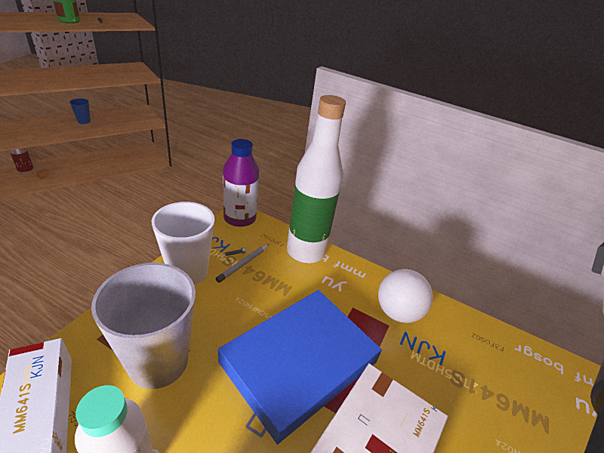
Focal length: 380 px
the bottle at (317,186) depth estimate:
46.9 centimeters
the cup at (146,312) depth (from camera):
39.8 centimeters
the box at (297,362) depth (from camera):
39.5 centimeters
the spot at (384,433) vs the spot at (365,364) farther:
The spot at (365,364)
